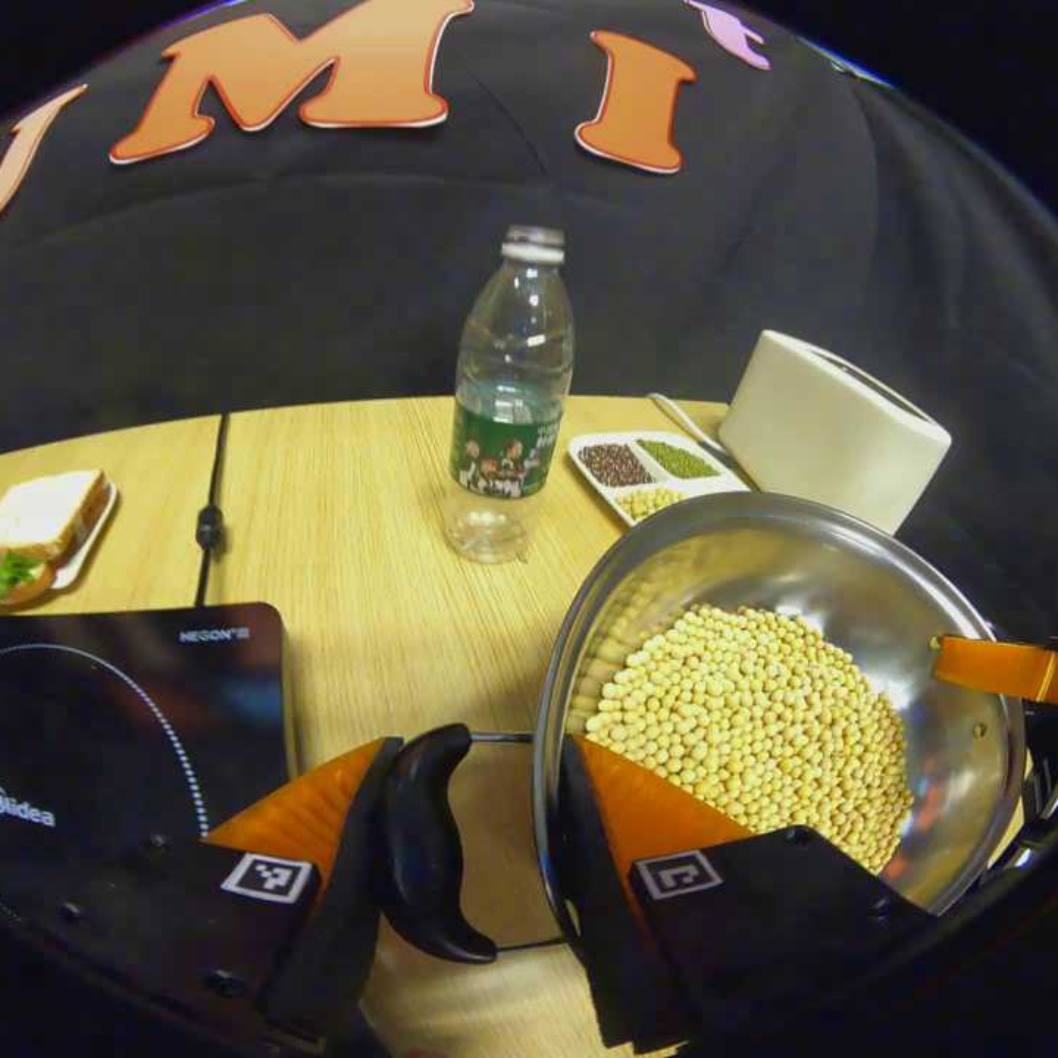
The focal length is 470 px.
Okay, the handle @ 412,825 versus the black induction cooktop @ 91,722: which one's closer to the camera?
handle
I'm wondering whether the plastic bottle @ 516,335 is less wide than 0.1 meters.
yep
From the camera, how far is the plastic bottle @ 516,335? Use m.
0.218
